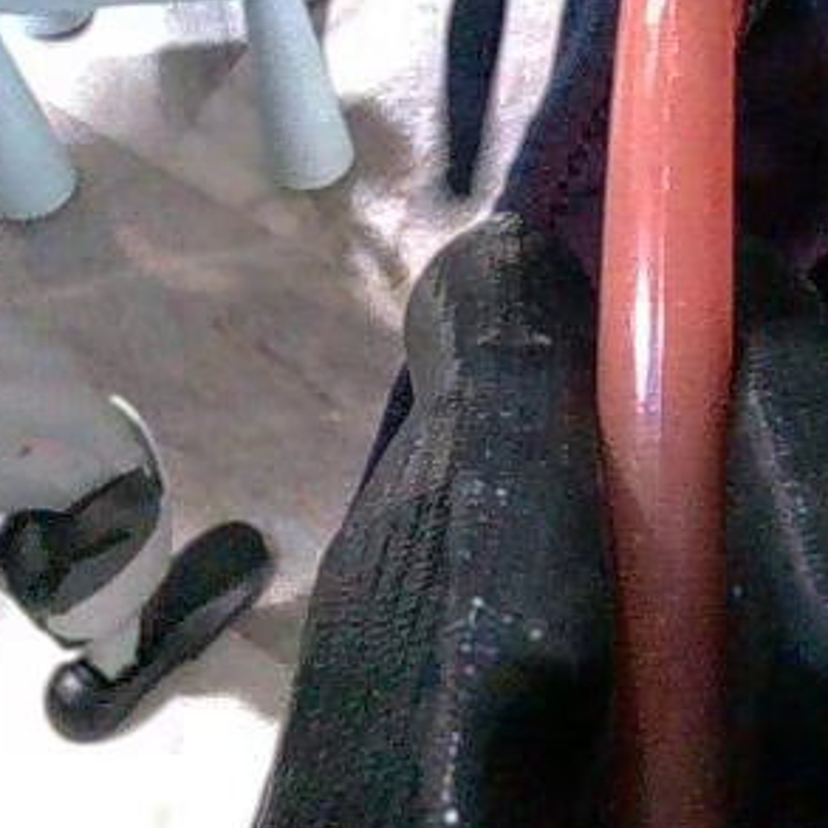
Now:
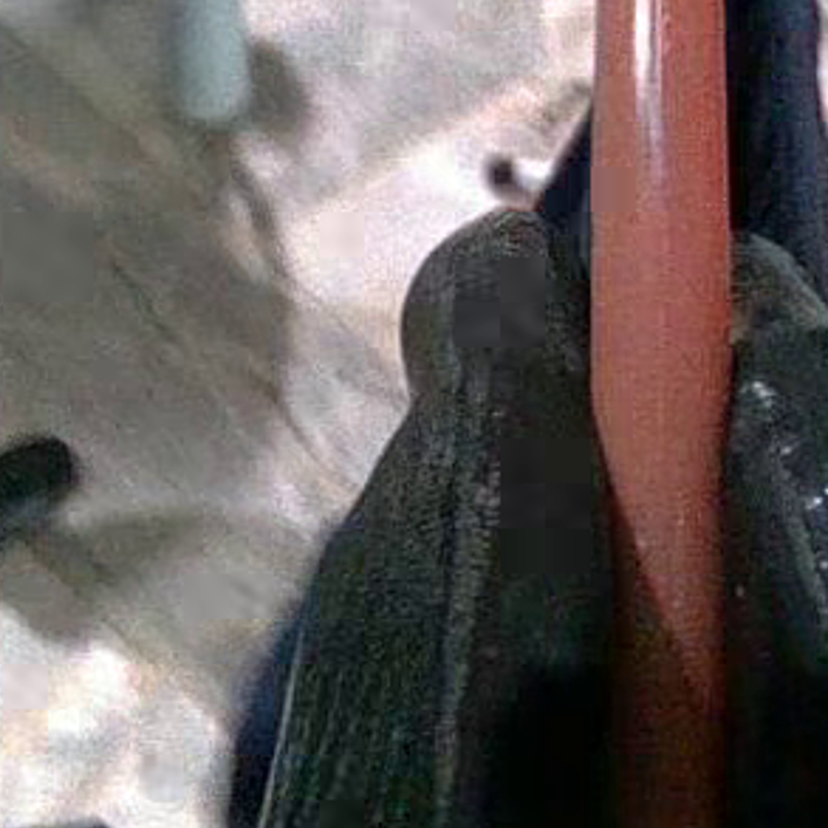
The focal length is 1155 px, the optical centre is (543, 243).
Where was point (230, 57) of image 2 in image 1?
[326, 120]
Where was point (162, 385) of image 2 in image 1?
[332, 452]
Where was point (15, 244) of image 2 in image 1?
[167, 346]
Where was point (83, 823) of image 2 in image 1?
out of view
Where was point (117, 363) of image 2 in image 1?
[285, 439]
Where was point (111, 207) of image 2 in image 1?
[248, 291]
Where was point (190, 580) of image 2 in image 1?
hidden
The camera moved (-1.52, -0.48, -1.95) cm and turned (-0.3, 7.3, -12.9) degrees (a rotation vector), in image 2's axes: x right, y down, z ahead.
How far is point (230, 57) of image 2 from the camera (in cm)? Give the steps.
Same point in image 1: (326, 120)
Lens distortion: small
Corrected for the turn = (326, 120) rotated by (0.3, -7.3, 12.9) degrees = (205, 46)
Parallax in x = 205 - 230 = -25 px
Pixels from centre = 205 - 543 = -338 px
Depth = (focal length × move right - pixels from centre × move ahead) / parallax = (1155 × (-1.52) - (-338) × (-1.95)) / (-25) = (-1755.6 - 659.1) / (-25) = -2414.7 / (-25) = 96.6 cm
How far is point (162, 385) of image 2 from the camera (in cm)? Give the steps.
Same point in image 1: (332, 452)
Lens distortion: small
Corrected for the turn = (332, 452) rotated by (0.3, -7.3, 12.9) degrees = (134, 382)
Parallax in x = 134 - 162 = -28 px
Pixels from centre = 134 - 543 = -409 px
Depth = (focal length × move right - pixels from centre × move ahead) / parallax = (1155 × (-1.52) - (-409) × (-1.95)) / (-28) = (-1755.6 - 797.55) / (-28) = -2553.15 / (-28) = 91.2 cm
